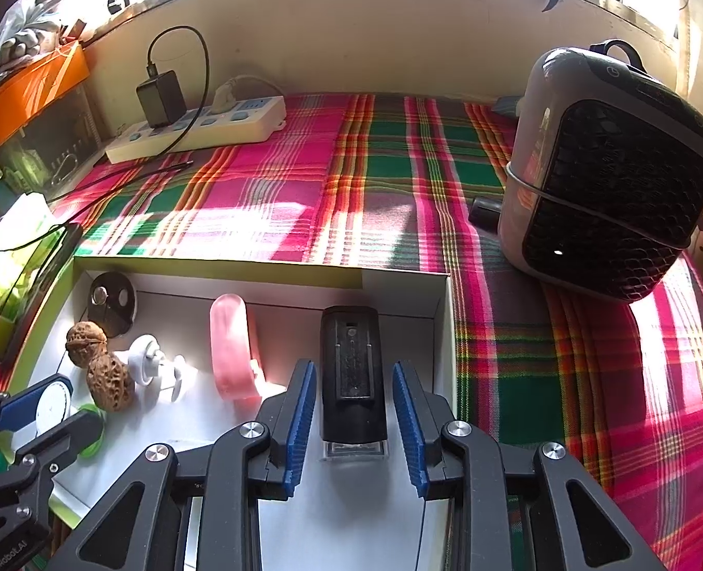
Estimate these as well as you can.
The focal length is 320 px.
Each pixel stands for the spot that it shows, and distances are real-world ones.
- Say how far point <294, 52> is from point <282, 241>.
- Somewhere around 302 mm.
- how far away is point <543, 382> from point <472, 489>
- Around 105 mm, point to point.
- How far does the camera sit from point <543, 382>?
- Looks like 133 mm.
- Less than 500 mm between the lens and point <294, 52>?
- yes
